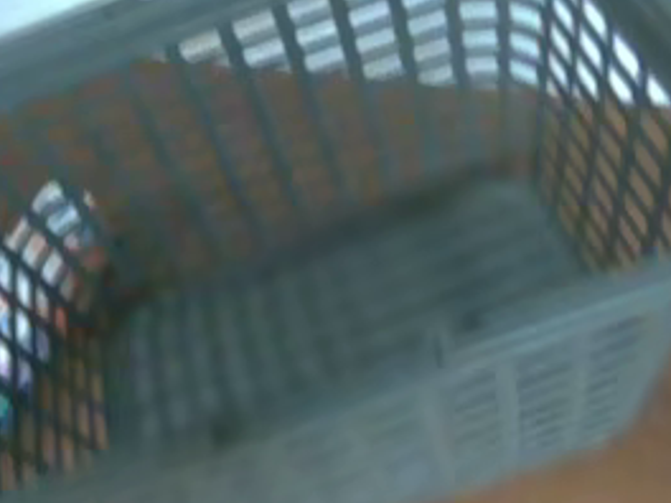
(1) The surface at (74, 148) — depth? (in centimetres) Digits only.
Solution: 55
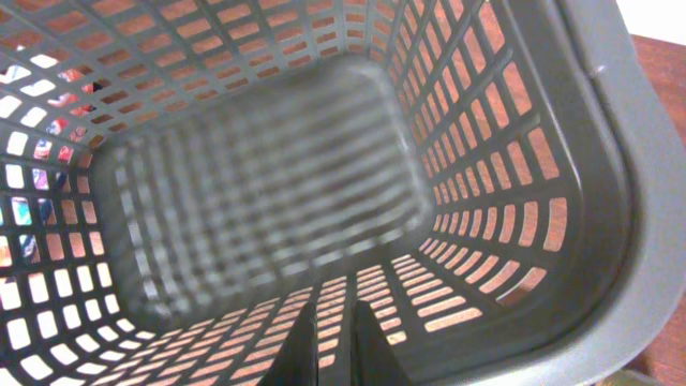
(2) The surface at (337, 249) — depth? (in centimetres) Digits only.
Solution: 38
